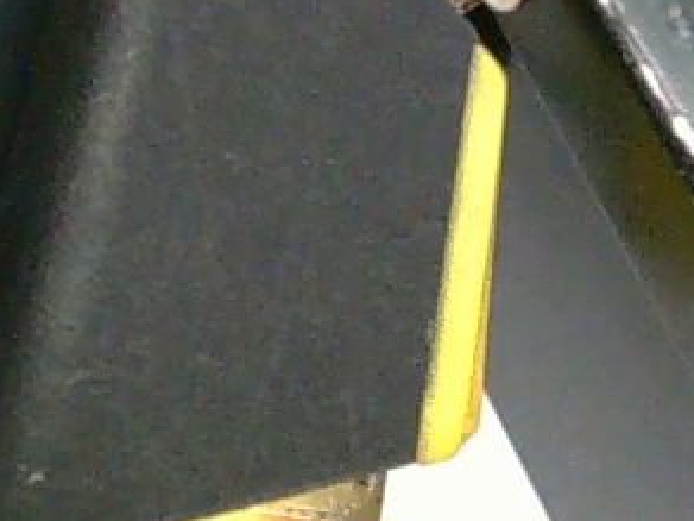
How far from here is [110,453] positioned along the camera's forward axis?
2.09 inches

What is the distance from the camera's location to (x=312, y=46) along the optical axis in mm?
67

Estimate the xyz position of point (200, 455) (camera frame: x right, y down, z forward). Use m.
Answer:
(-0.009, 0.012, 0.056)

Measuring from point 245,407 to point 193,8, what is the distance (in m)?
0.026

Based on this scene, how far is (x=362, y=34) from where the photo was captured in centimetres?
7.1

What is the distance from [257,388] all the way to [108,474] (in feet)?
0.036

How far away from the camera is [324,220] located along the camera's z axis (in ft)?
0.210

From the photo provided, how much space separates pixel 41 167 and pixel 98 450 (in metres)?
0.017

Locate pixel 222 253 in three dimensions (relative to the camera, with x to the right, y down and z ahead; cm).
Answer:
(-0.8, 0.0, 5.9)

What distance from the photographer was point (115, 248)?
55 millimetres

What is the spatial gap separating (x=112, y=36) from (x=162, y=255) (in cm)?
1.4

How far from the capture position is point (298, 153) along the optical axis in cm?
6.4

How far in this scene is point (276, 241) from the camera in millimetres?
61

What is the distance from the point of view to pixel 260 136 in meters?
0.063

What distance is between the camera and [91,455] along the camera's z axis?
0.053 meters

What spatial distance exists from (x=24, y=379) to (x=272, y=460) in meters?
0.017

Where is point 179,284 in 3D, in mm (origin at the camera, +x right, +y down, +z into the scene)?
(-10, 1, 57)
